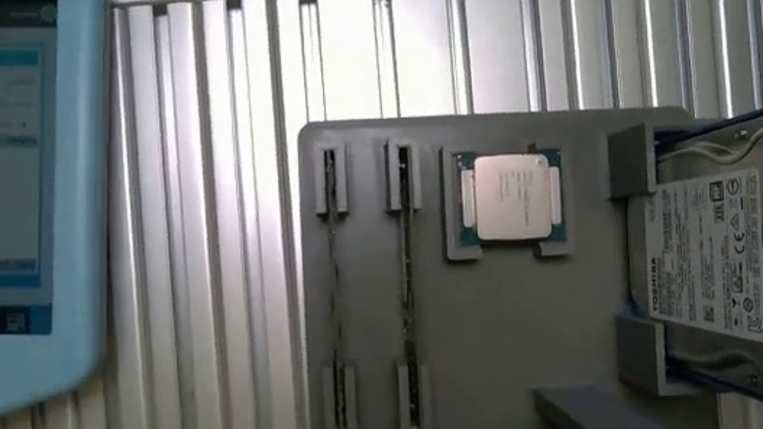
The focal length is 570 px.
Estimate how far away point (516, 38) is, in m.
0.31
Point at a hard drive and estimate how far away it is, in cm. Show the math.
Position in the image: (730, 278)
Edges: (714, 122), (714, 384)
Size in pixels = 384 - 122 = 262 px
True size ~ 10.8 cm
Depth = focal length * true size / size in pixels = 570 * 10.8 / 262 = 23.5 cm
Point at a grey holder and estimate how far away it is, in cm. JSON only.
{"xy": [498, 365], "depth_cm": 29.5}
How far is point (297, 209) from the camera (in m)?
0.30
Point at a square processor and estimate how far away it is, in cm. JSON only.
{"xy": [508, 196], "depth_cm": 28.3}
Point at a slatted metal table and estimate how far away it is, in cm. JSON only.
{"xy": [225, 250], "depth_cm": 30.6}
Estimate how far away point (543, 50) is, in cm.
30.6
